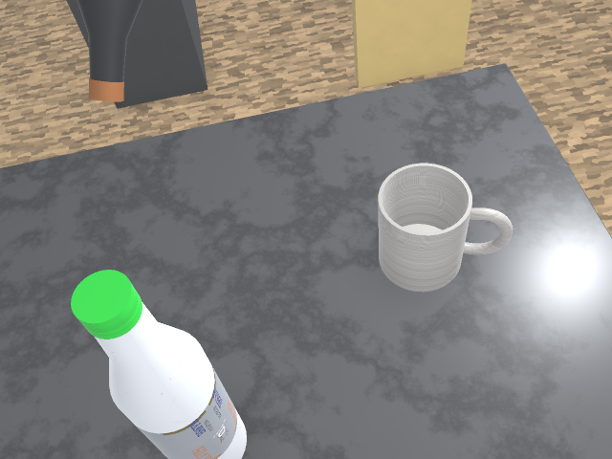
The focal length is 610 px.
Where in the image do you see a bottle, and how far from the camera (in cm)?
[159, 373], 33.9 cm

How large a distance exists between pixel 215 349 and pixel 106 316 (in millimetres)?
248

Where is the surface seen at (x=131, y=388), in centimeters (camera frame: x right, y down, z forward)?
(-9.7, 8.9, 34.1)

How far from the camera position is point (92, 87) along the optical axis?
0.54 metres

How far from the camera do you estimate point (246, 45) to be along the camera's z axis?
6.920 feet

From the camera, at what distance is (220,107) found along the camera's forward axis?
6.353 ft

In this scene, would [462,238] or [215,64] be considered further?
[215,64]

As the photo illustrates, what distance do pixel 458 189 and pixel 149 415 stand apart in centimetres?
30.5

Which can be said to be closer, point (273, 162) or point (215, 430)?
point (215, 430)

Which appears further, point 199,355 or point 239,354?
point 239,354

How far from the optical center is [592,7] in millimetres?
2043

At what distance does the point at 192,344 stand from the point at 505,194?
363 millimetres

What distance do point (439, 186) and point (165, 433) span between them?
0.991ft

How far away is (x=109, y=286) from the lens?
0.30 metres

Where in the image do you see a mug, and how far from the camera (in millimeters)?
[429,210], 563 millimeters

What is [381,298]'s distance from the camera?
21.41 inches

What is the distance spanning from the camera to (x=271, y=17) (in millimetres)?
2189

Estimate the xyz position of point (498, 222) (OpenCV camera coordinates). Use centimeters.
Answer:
(15.6, -0.6, 49.6)

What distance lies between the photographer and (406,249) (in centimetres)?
49.6
